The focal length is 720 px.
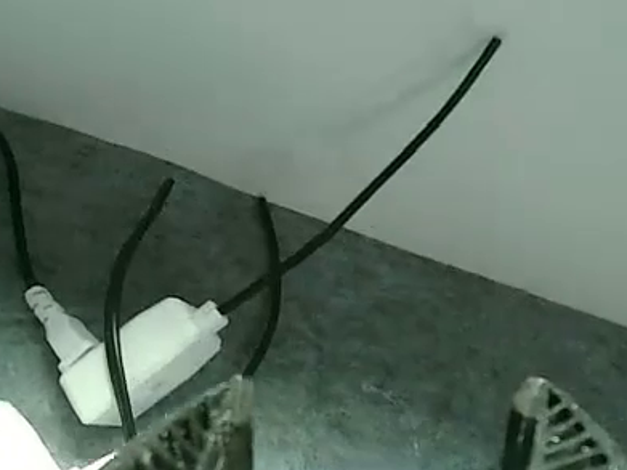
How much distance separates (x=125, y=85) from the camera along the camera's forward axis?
296 millimetres

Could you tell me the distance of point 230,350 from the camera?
11.36 inches

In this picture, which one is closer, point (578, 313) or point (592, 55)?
point (592, 55)

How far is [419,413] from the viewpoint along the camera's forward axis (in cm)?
29.7

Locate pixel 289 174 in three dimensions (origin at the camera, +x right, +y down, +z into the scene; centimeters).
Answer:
(-1.1, -2.7, 31.6)

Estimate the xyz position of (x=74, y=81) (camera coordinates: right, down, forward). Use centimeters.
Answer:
(-9.8, -6.3, 29.9)

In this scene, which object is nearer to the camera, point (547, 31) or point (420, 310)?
point (547, 31)

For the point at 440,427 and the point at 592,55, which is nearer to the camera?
the point at 592,55

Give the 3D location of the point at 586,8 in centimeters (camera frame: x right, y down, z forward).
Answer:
(8.5, -7.0, 22.8)

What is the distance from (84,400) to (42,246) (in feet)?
0.26

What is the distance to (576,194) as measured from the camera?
0.29 meters

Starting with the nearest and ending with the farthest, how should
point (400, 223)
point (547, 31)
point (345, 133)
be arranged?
point (547, 31) < point (345, 133) < point (400, 223)

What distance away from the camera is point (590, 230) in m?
0.31

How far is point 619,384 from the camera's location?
1.091 ft

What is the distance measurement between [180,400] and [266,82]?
0.411ft

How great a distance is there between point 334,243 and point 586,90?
127 mm

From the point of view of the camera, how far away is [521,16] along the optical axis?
0.23 meters

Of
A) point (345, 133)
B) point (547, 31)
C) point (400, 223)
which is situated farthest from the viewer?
point (400, 223)

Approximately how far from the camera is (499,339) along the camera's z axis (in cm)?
32.8

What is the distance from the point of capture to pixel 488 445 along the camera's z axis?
29.8 cm

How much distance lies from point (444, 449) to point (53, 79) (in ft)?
0.72

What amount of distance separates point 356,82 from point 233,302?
9.3 centimetres

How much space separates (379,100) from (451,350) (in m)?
0.12
